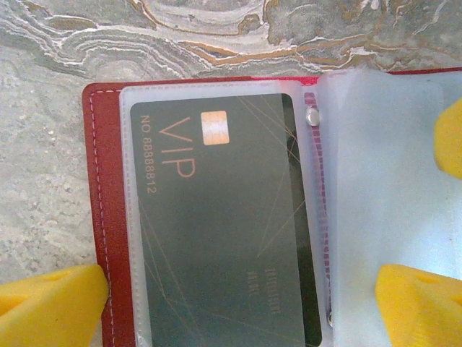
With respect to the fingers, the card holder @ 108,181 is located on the left.
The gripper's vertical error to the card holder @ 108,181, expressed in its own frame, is 30 millimetres up.
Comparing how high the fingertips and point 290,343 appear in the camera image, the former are higher.
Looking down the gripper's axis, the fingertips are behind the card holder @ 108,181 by 13 millimetres.
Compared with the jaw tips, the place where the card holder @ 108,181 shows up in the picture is higher.
